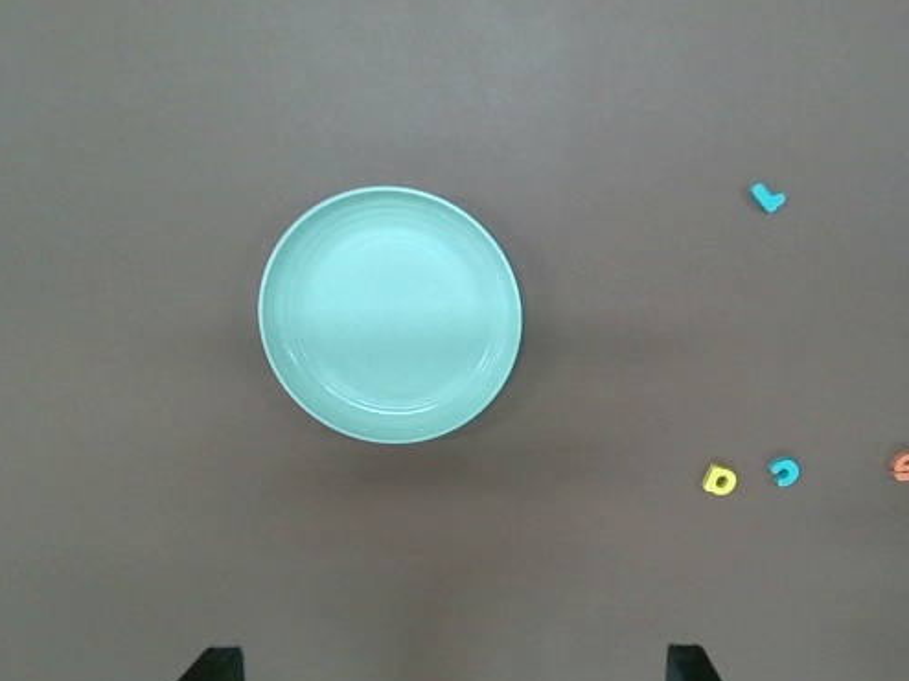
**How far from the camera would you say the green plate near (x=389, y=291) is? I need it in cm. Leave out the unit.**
55.4

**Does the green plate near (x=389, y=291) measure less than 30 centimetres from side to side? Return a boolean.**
true

